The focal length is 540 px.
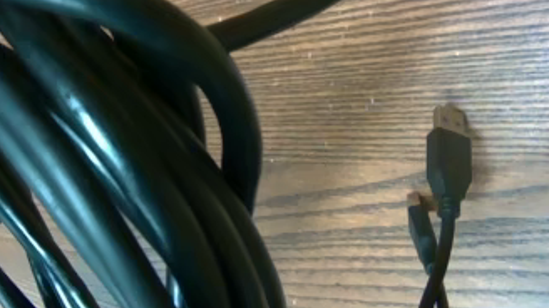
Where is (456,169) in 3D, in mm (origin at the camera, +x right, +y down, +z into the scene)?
(72, 7, 222)

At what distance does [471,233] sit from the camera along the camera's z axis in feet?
0.780

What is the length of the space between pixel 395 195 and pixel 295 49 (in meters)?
0.086

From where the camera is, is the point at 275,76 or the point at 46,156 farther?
the point at 275,76

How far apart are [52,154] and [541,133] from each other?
7.84 inches

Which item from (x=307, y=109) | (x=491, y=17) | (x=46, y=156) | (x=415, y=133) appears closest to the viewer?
(x=46, y=156)

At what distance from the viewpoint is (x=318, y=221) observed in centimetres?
28.6

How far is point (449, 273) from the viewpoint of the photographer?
0.247 m

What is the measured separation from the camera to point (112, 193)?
0.063m

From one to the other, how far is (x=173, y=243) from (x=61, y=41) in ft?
0.088

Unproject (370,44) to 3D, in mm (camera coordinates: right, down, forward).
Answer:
(42, -48, 249)

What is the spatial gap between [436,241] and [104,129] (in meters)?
0.205

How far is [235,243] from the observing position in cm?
7.0

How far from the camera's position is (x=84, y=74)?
62mm

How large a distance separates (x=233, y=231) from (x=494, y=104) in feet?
0.591

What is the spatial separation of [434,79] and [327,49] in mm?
53

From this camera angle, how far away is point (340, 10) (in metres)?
0.255

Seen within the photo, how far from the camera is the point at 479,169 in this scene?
23.1 cm

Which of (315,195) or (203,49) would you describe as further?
(315,195)

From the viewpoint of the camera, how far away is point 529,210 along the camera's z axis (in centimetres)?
22.2

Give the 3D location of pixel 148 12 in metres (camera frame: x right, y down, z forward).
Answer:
(-0.015, -0.016, 0.063)

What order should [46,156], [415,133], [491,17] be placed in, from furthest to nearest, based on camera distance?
[415,133]
[491,17]
[46,156]

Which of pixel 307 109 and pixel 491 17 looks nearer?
pixel 491 17
